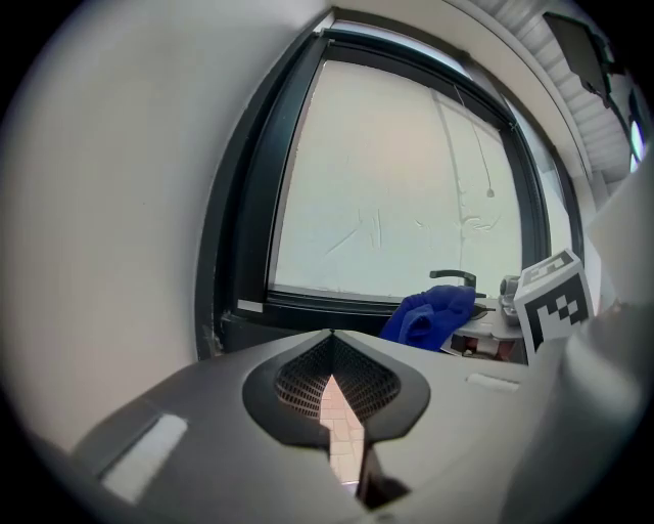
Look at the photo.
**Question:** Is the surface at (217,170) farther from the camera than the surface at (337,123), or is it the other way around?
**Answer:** the surface at (337,123)

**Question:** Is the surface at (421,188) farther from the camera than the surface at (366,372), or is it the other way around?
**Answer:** the surface at (421,188)

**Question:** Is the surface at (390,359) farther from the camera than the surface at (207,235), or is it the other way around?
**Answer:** the surface at (207,235)

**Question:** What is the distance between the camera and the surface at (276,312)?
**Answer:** 18.6 cm

